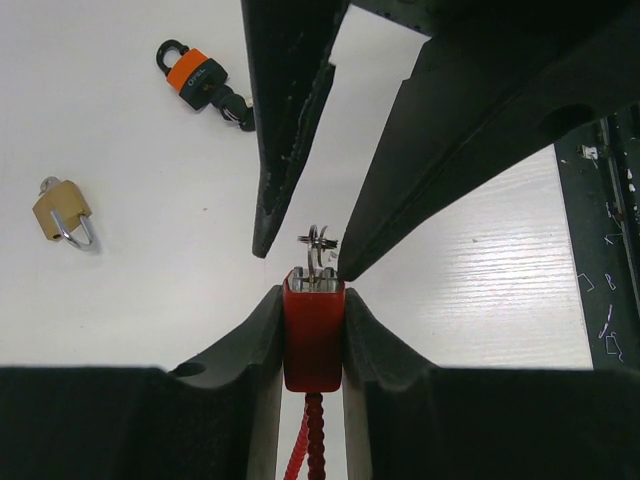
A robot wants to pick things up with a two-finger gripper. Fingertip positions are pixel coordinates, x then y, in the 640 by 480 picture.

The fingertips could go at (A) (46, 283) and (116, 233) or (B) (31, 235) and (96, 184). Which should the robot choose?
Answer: B

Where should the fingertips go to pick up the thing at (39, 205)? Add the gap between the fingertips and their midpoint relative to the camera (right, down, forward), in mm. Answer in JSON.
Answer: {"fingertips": [[28, 209], [97, 222]], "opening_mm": 85, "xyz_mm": [-253, -28, 374]}

